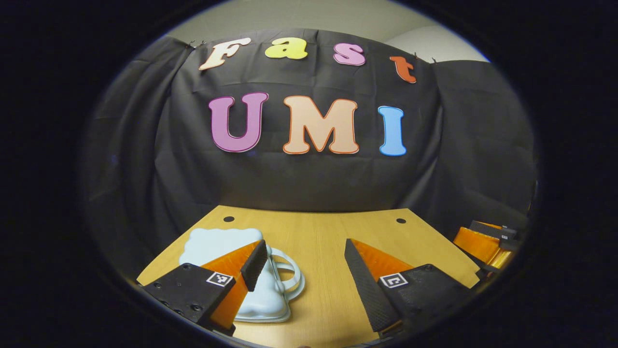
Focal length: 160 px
Input: Could you work out the distance between the spot at x=207, y=271 and the wooden table @ x=318, y=227? Answer in a sentence.
Output: A straight line from the spot at x=207, y=271 to the wooden table @ x=318, y=227 would be 60.3cm long.
Input: For this image, is the camera closer to the spot at x=329, y=284 or not, when compared with the wooden table @ x=318, y=227?
Output: yes
Input: The spot at x=189, y=162 is how far from the spot at x=199, y=221? Answer in a sentence.
Output: The real-world distance between the spot at x=199, y=221 and the spot at x=189, y=162 is approximately 37.1cm.
Input: Need depth of the spot at x=199, y=221 from the camera. Answer in a sentence.
Output: The distance between the lens and the spot at x=199, y=221 is 57.2cm.
Input: Along the viewing direction, how far away is the spot at x=309, y=150? Answer in a sentence.
Output: In this image, the depth of the spot at x=309, y=150 is roughly 67.6cm.
Input: How far is the spot at x=318, y=95 from me, looking through this camera? Answer in a sentence.
Output: From the look of it, the spot at x=318, y=95 is 61.2cm from the camera.
Input: distance camera the spot at x=207, y=271
Answer in a sentence.
Output: Measured from the camera, the spot at x=207, y=271 is 6.5cm away.
Input: Estimate depth: the spot at x=195, y=148. Answer in a sentence.
Output: The camera sees the spot at x=195, y=148 at a depth of 64.3cm.
